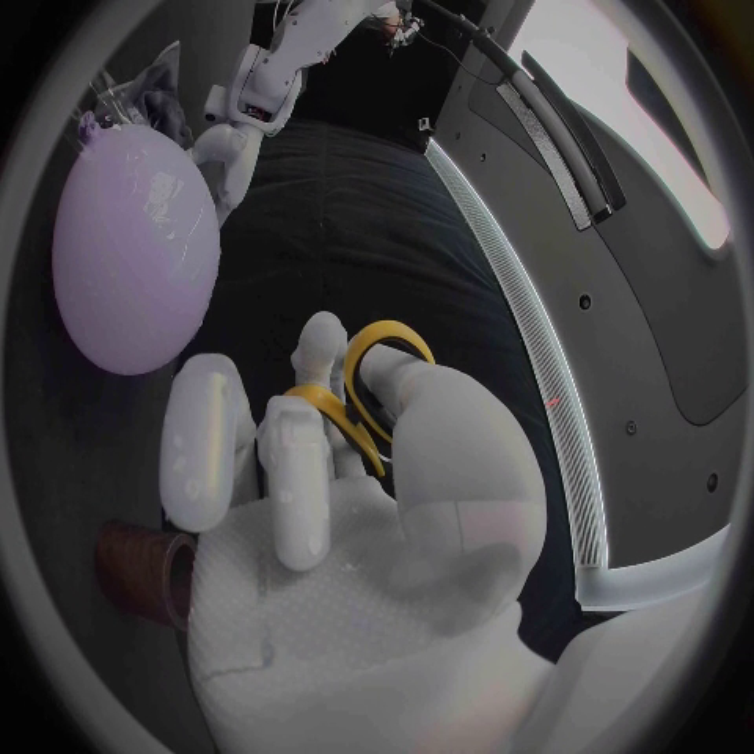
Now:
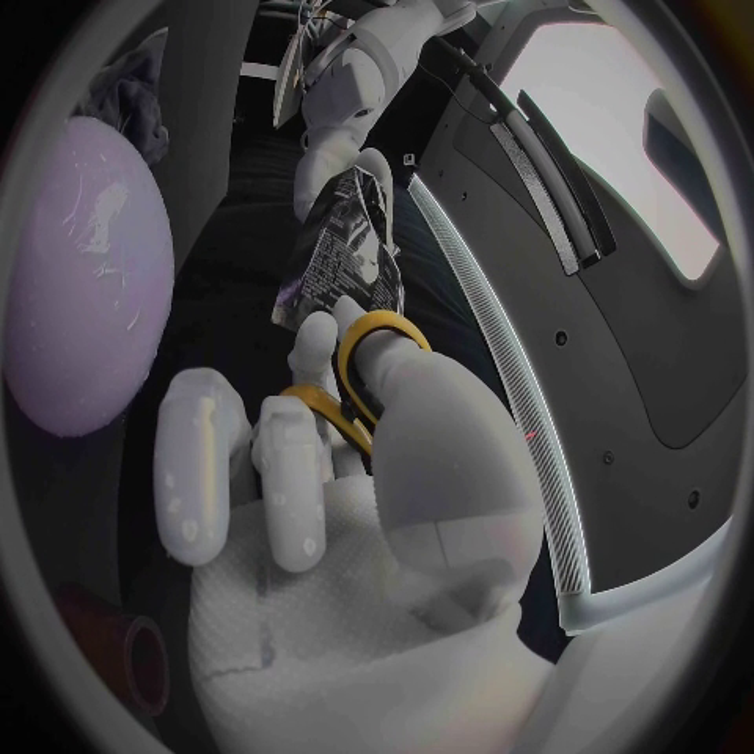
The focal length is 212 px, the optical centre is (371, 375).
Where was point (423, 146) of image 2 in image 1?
[438, 110]
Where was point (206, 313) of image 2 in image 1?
[233, 291]
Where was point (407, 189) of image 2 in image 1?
[424, 154]
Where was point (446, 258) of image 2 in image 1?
[467, 221]
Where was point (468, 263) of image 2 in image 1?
[489, 223]
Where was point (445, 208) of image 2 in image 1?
[463, 170]
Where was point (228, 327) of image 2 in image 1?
[255, 301]
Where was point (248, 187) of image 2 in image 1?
[264, 169]
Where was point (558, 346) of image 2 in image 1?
[582, 310]
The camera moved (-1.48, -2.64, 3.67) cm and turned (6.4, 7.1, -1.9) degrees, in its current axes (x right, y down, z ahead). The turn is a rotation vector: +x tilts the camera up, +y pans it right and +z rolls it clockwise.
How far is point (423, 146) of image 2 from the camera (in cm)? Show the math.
In image 1: (438, 110)
Lens distortion: too large to triangulate
Estimated depth: about 210.6 cm
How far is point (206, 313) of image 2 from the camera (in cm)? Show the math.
In image 1: (233, 291)
Lens distortion: too large to triangulate
Estimated depth: about 62.3 cm
